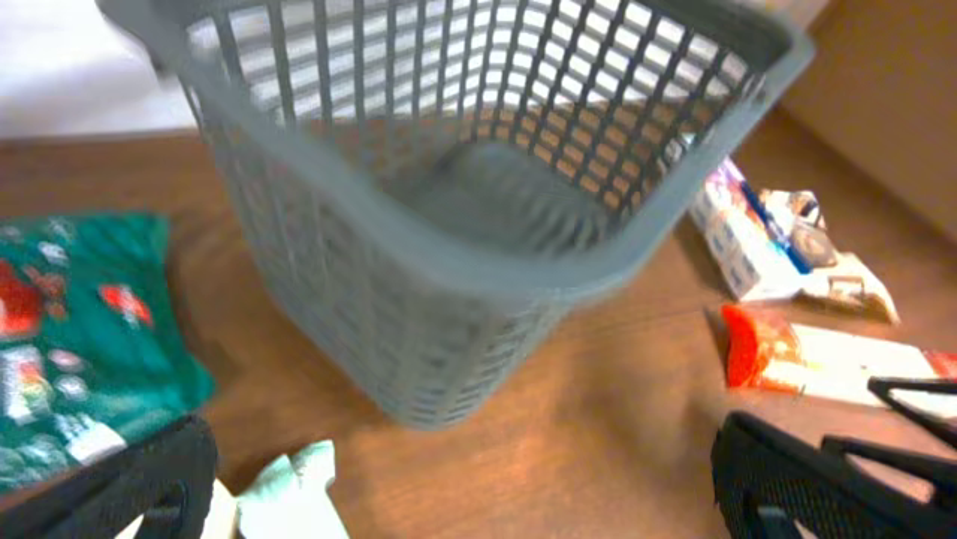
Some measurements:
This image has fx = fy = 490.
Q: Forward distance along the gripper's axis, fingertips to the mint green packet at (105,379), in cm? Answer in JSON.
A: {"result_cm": 18.9}
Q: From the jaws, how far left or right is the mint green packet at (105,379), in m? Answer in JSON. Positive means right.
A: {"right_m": -0.255}
